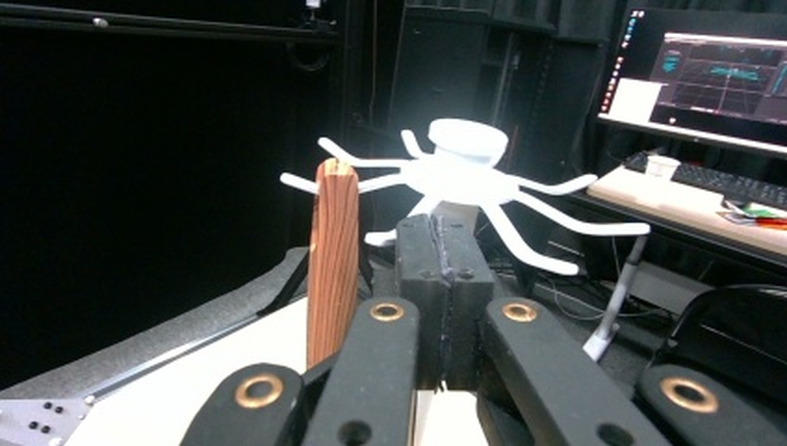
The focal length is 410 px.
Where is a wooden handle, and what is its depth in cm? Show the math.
Pixel: (335, 220)
Edge pixels: (311, 262), (357, 263)
Apparent size = √((357 − 311)² + (263 − 262)²) = 46 px
Actual size ≈ 1.8 cm
Depth = focal length × actual size ÷ apparent size = 410 × 1.8 ÷ 46 = 16.0 cm
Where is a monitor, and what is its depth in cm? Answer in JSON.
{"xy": [695, 88], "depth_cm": 124.4}
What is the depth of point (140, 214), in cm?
117.4
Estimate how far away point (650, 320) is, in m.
1.813
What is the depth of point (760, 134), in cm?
117.5
